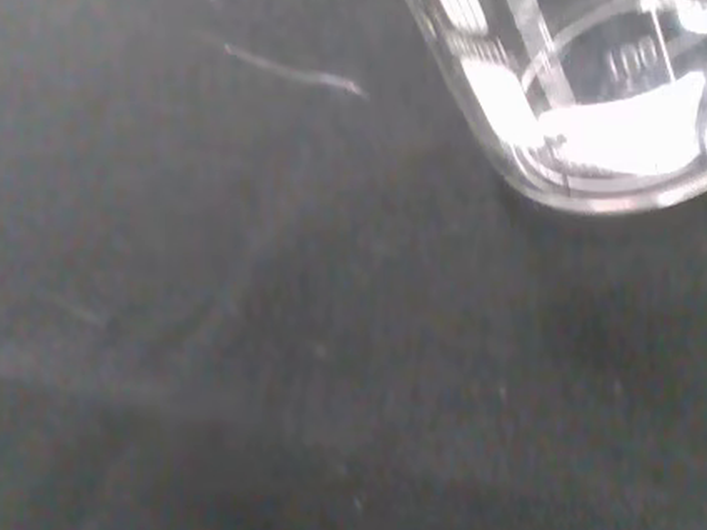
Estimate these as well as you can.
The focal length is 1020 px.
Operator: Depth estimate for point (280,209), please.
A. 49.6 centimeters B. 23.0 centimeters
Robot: B.
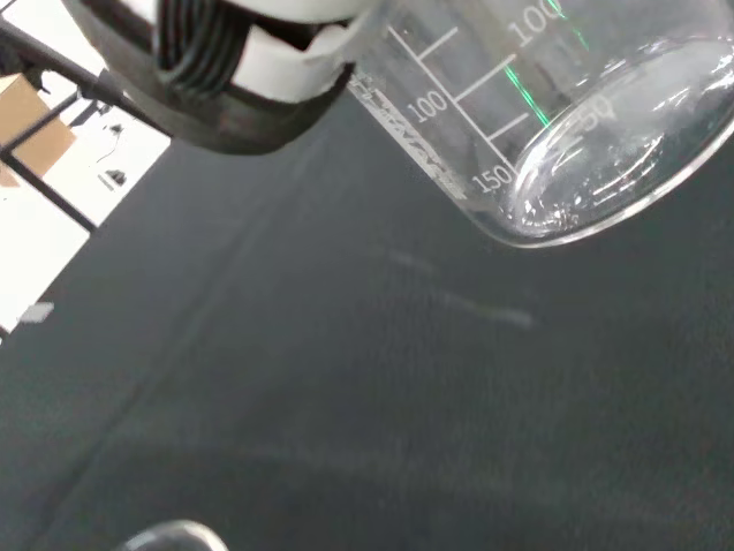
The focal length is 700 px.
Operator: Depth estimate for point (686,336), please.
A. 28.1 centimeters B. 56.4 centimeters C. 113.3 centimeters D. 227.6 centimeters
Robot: A.
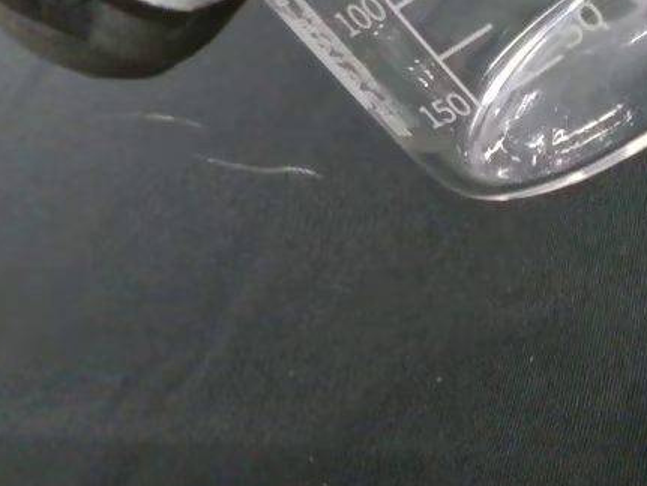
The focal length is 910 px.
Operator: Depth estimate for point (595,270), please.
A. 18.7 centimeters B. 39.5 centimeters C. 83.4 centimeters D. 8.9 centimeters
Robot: A.
